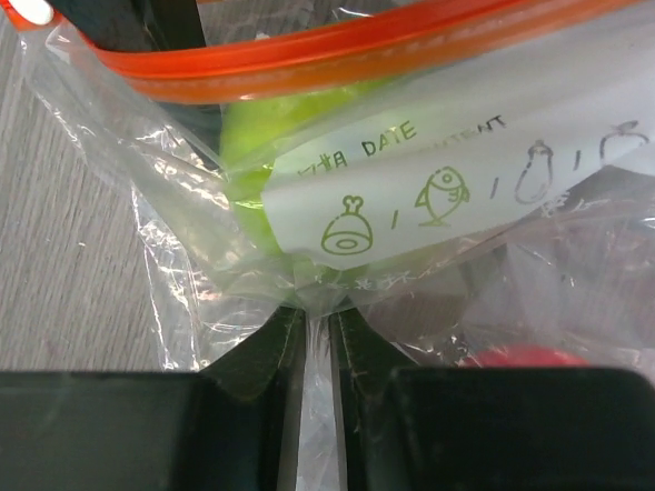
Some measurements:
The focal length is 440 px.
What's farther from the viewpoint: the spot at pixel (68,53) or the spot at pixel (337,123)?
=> the spot at pixel (68,53)
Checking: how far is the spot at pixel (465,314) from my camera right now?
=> 17.8 cm
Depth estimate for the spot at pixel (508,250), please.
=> 17.6 cm
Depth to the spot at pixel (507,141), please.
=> 7.8 cm
